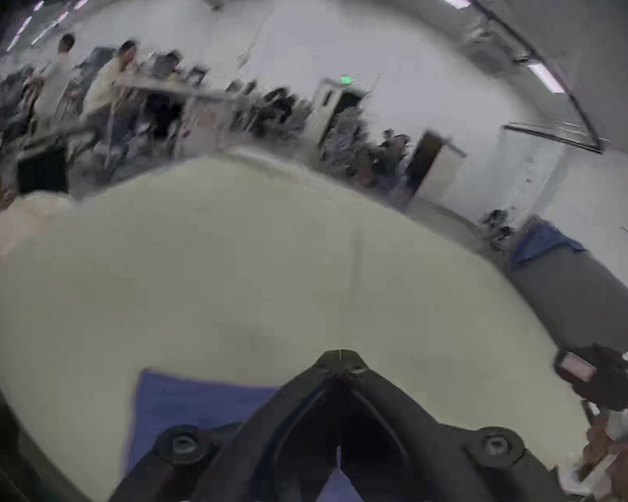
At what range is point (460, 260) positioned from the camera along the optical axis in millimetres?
1018

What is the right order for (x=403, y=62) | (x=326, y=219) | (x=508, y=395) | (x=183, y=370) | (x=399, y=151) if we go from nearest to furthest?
(x=183, y=370) → (x=508, y=395) → (x=326, y=219) → (x=399, y=151) → (x=403, y=62)

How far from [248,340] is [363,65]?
7.473m

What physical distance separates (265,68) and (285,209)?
24.145ft

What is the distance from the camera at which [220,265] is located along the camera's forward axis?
419 mm

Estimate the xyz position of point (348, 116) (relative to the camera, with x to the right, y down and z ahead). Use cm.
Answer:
(51.8, -220.8, 326.0)

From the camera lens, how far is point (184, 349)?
25.9cm

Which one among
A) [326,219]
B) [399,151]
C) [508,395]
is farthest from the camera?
[399,151]

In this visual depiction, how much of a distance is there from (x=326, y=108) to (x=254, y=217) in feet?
22.096

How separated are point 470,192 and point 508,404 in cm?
820.3

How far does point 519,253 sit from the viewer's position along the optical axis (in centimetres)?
110.4

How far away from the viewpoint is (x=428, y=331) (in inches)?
17.56

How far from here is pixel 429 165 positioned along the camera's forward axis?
6.240 meters

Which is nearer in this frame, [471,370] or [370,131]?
[471,370]

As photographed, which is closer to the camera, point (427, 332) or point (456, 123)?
point (427, 332)

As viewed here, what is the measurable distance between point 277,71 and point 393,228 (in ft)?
23.413

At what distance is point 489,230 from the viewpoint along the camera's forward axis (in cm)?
500.7

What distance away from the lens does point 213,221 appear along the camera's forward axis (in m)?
0.532

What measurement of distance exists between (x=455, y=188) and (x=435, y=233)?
6.812 meters

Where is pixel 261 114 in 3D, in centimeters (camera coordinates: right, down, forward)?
(-113.5, -278.1, 404.9)

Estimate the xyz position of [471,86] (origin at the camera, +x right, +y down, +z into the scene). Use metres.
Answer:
(4.771, -5.255, 4.626)

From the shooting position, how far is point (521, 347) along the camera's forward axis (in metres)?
0.486

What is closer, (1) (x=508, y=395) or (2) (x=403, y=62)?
(1) (x=508, y=395)
